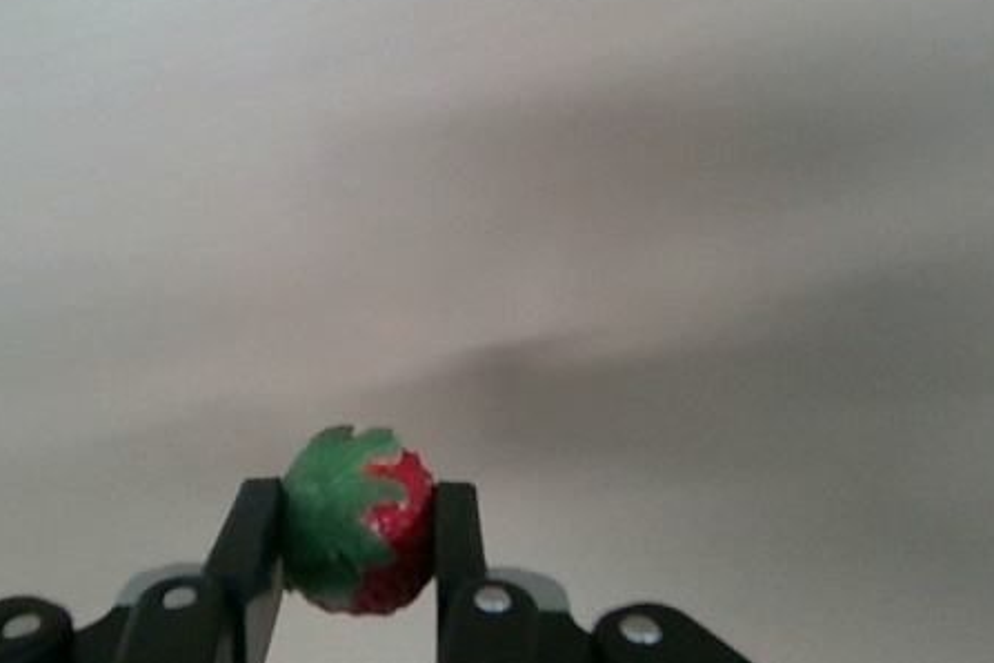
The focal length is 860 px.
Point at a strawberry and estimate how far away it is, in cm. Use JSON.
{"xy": [356, 539], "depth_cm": 14.0}
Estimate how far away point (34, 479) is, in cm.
24.2
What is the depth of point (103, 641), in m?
0.115
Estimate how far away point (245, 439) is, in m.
0.231
